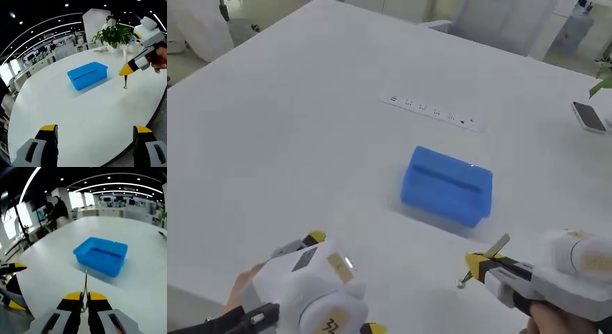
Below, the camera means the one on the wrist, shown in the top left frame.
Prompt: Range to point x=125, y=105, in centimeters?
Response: About 19.2 cm from the camera.

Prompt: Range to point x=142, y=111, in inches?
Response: It's 5.9 in away.

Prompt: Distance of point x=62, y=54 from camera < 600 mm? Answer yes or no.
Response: No.

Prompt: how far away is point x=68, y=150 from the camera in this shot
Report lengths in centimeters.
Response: It's roughly 12.8 cm from the lens.

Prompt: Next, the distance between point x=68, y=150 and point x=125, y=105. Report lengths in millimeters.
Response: The distance is about 211 mm.

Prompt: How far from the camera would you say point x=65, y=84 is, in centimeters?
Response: I'd say 39.4 cm.

